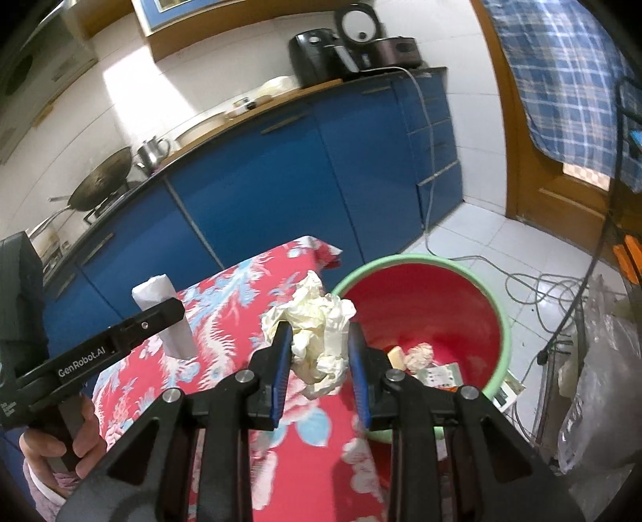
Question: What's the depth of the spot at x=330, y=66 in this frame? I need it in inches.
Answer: 29.4

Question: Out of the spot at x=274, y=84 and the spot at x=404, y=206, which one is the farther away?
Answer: spot at x=404, y=206

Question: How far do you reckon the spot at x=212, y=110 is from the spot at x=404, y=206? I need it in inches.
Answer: 38.7

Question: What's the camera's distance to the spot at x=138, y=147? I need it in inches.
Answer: 31.0

